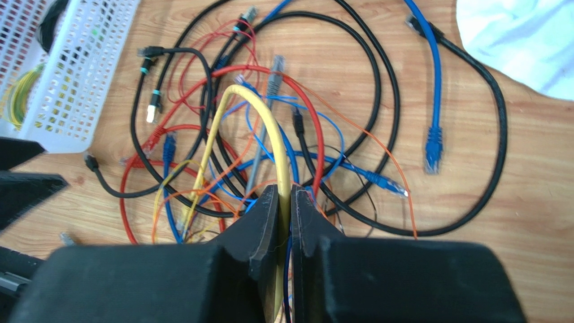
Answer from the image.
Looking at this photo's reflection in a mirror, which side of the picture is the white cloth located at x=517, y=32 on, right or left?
left
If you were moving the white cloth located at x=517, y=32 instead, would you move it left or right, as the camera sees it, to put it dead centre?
left
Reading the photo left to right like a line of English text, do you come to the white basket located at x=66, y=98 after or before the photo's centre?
before
